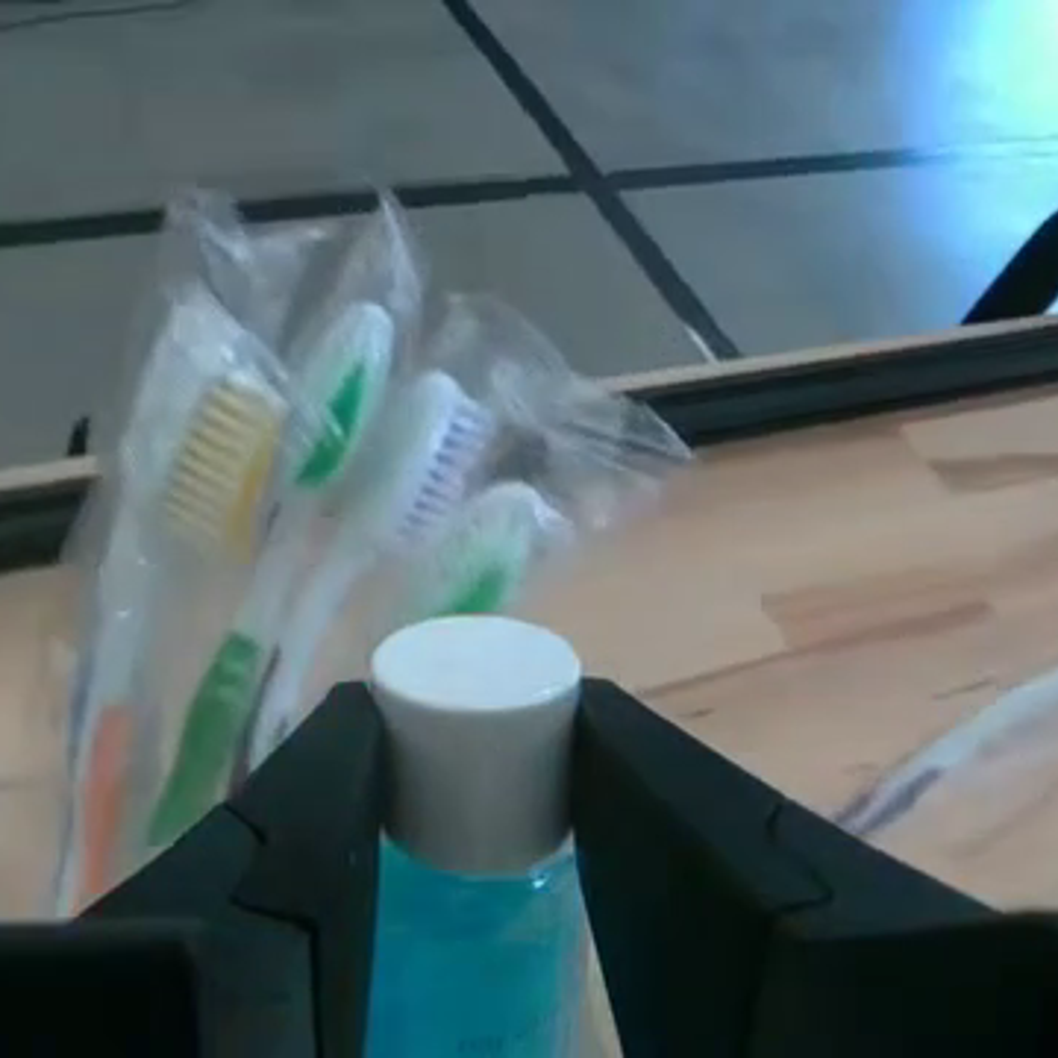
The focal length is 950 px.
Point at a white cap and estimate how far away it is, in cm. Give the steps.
Location: (474, 674)
Endpoints: (476, 618), (476, 871)
Size in pixels = 871 − 618 = 253 px
Real size ≈ 2.7 cm
Depth = focal length × real size ÷ size in pixels = 950 × 2.7 ÷ 253 = 10.1 cm
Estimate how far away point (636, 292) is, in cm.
196.3
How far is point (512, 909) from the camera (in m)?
0.10
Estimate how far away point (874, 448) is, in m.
0.41
